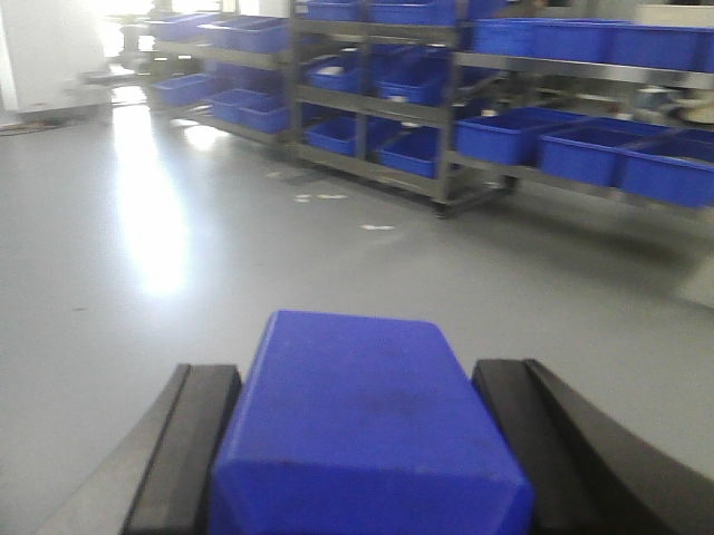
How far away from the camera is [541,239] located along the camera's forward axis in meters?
2.76

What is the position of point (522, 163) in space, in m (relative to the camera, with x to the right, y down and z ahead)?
(0.797, -0.408, 2.629)

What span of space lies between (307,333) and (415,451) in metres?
0.04

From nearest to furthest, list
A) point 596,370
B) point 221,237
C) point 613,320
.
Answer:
1. point 596,370
2. point 613,320
3. point 221,237

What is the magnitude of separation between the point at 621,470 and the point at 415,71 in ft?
10.91

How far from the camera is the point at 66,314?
2.13 metres

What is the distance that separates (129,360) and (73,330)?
333 mm

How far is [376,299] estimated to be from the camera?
2.20 m

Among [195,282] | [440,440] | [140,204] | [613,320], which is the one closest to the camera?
[440,440]

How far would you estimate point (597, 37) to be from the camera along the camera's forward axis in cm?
231.4

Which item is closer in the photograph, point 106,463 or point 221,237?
point 106,463

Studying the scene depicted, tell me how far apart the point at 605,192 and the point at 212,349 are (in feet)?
5.55

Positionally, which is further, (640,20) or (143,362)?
(640,20)

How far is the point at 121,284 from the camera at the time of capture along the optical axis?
2.35m

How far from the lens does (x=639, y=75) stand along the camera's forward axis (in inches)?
86.66

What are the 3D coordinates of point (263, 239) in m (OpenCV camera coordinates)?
(-0.463, -0.051, 2.808)

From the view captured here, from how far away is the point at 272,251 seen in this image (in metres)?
2.67

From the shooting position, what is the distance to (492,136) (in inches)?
105.12

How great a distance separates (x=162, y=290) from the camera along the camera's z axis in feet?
7.56

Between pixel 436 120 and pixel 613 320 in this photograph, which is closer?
pixel 613 320

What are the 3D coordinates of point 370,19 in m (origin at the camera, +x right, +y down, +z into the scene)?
(0.093, -1.319, 3.181)

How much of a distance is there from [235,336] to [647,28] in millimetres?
1958

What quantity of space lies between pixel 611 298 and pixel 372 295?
3.103ft
